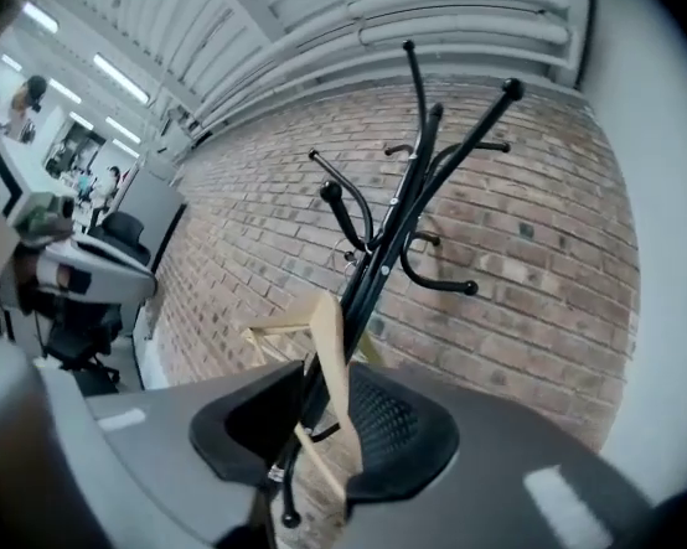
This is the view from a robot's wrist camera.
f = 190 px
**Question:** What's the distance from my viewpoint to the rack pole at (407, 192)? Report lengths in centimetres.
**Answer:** around 25.3 cm

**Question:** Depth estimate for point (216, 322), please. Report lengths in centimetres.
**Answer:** around 67.0 cm

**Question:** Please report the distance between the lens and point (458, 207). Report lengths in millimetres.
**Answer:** around 434 mm

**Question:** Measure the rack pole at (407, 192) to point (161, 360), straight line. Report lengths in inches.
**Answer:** around 59.4 in

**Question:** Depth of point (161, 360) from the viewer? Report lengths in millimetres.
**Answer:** around 813 mm

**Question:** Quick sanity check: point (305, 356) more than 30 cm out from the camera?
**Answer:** yes

